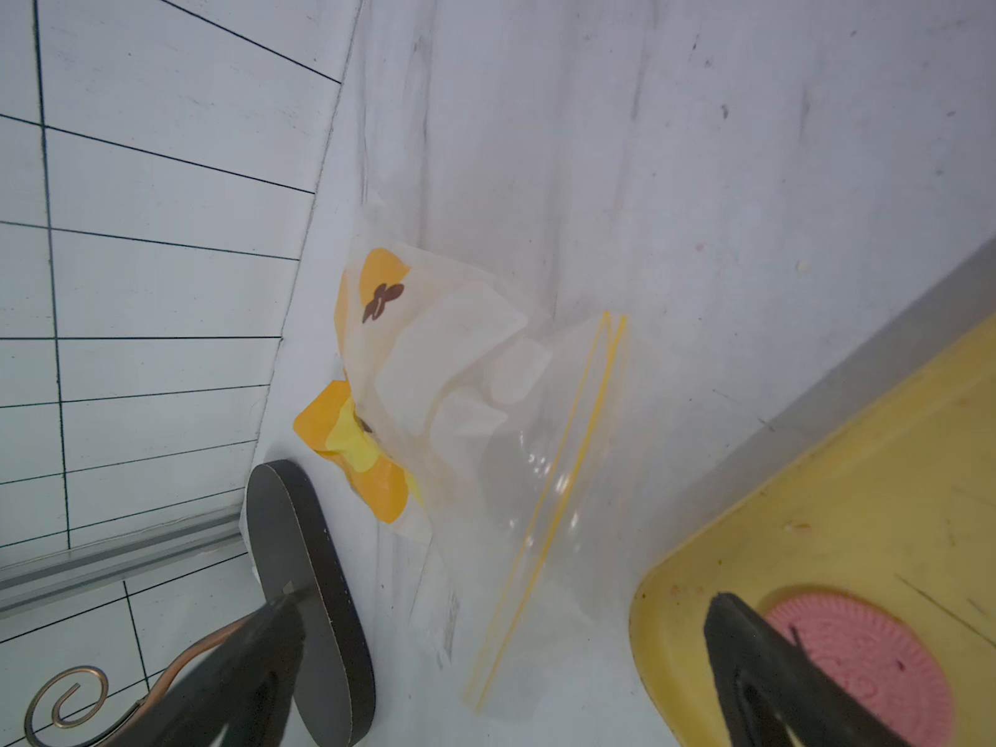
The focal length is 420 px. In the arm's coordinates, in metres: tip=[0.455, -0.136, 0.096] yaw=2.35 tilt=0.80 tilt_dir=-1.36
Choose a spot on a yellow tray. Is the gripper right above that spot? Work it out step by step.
Yellow tray: at (919, 515)
Going straight down, the gripper lands at: (635, 508)
Error right in the picture ≈ 0.073 m
Error up in the picture ≈ 0.017 m
Picture right, in the arm's axes = (cos(yaw), sin(yaw)) = (cos(2.35), sin(2.35)) = (-0.703, 0.711)
Picture up, in the arm's axes = (-sin(yaw), cos(yaw)) = (-0.711, -0.703)
Move = error right * picture right + error up * picture up = 0.073 * (-0.703, 0.711) + 0.017 * (-0.711, -0.703) = (-0.063, 0.040) m
New position = tip + move = (0.455, -0.136) + (-0.063, 0.040) = (0.392, -0.096) m
Length of the move = sqrt((-0.063)^2 + 0.040^2) = 0.075 m
Lined up (within 0.02 m)? 0.075 >= 0.02, so no
